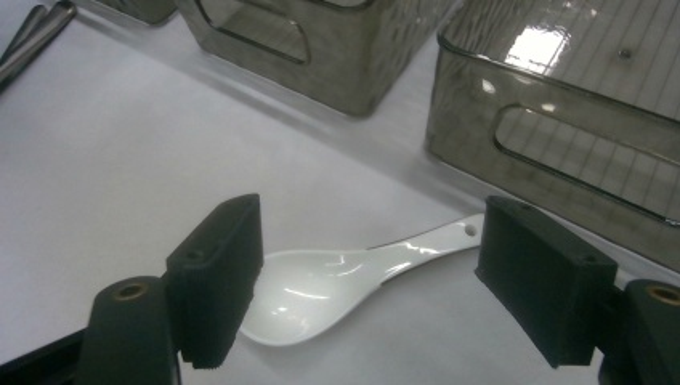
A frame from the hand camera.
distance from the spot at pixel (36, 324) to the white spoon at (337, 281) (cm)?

15.7cm.

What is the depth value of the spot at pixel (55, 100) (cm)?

25.4cm.

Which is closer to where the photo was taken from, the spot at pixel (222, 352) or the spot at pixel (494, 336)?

The spot at pixel (222, 352).

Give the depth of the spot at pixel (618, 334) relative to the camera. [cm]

6.3cm.

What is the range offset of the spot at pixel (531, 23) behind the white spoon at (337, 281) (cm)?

7.4cm.

